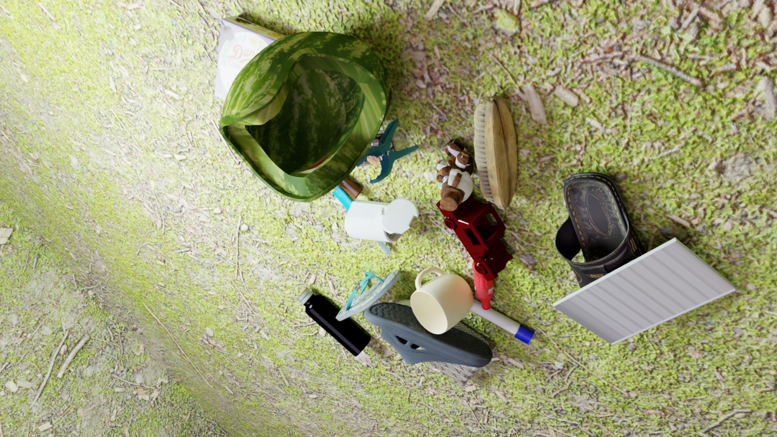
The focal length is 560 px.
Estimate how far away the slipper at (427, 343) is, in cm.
112.4
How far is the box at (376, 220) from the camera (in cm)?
104.5
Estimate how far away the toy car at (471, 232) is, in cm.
94.3
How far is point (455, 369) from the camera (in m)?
1.203
